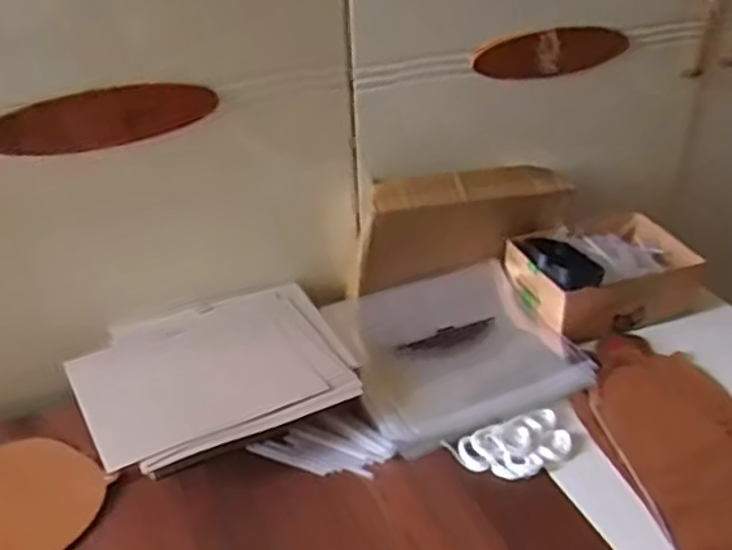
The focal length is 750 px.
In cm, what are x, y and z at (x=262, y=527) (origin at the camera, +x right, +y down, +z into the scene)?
(-8.4, 20.5, 60.2)

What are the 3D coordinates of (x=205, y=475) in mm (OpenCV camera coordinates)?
(-139, 173, 647)

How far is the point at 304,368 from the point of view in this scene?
0.678 metres

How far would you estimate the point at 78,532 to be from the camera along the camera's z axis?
1.965 feet

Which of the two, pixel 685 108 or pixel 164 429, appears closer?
pixel 164 429

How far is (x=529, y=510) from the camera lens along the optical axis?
60.0 cm

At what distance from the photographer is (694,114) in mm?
934

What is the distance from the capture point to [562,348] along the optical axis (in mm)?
775

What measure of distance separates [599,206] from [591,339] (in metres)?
0.454

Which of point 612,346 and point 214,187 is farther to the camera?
point 214,187

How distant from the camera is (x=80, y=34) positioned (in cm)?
132.4

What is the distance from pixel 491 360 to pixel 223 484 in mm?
290

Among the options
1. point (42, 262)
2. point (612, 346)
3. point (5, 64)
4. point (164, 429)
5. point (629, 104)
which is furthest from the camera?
point (5, 64)

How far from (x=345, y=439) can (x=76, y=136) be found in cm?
34.1

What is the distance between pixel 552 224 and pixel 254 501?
43.8cm

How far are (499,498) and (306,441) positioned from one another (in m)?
0.179

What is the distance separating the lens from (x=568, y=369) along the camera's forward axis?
715 mm

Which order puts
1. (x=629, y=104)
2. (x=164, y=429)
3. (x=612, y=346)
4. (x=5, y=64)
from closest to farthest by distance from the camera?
(x=164, y=429) → (x=612, y=346) → (x=629, y=104) → (x=5, y=64)

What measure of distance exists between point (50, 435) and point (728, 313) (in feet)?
2.329

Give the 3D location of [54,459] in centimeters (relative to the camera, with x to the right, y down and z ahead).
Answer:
(-27.0, 16.1, 66.1)

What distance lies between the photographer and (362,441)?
66.1 centimetres

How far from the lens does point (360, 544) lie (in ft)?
1.913
